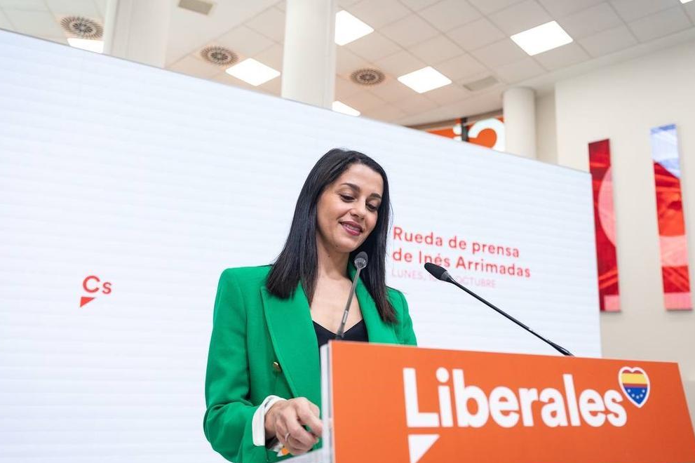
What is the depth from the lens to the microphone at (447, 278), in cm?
130.1
